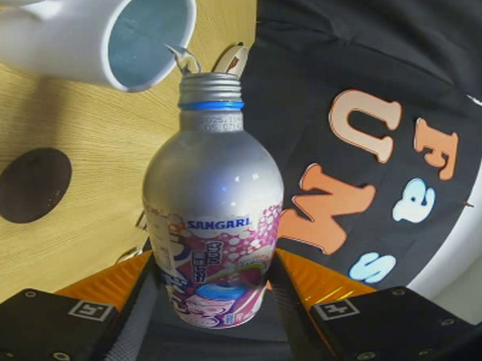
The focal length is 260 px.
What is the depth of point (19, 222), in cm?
21.0
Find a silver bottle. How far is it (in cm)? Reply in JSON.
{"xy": [213, 181], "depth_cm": 10.0}
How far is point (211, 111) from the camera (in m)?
0.108
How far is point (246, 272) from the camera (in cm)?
11.4
